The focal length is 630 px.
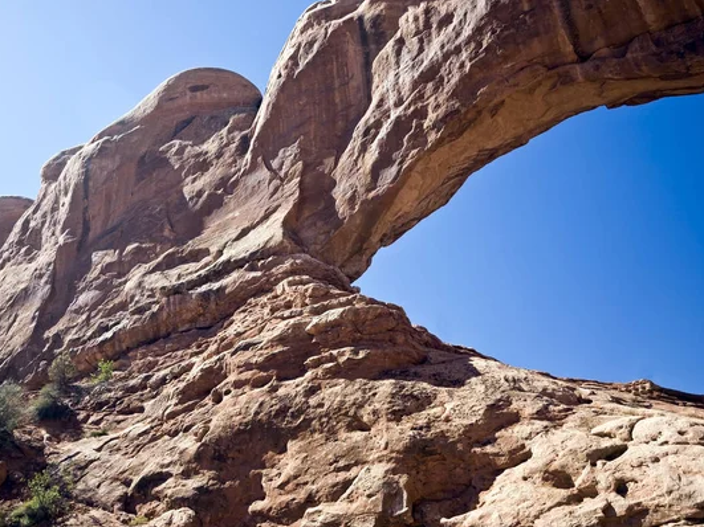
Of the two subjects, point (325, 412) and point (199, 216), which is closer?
point (325, 412)

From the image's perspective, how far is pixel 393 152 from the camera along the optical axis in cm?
2328

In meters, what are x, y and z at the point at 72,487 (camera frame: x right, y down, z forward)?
(-7.08, 5.68, 15.95)

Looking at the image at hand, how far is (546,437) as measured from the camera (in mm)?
12536

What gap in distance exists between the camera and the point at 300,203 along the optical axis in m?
25.2

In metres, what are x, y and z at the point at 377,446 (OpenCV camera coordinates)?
(0.54, 3.95, 13.58)

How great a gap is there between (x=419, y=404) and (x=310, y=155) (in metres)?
14.4

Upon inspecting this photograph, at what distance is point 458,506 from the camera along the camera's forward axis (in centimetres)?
1234

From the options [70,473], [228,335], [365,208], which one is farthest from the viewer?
[365,208]

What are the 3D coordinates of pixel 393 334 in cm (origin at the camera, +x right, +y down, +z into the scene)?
(113, 196, 1741)

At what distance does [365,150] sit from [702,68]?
37.8ft

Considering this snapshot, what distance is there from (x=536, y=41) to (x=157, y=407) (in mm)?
16849

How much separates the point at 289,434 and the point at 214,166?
17.5m

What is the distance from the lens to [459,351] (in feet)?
65.8

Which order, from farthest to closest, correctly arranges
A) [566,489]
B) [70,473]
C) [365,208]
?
[365,208] → [70,473] → [566,489]

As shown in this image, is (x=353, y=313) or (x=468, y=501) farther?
(x=353, y=313)

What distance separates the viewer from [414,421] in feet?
46.0

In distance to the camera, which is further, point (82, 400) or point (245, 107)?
point (245, 107)

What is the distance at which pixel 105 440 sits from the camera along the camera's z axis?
1812cm

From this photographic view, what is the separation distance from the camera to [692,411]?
56.0 ft

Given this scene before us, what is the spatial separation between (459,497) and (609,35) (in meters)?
15.6

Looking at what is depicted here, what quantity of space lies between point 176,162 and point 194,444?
60.4ft

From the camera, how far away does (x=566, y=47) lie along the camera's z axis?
20.6 m
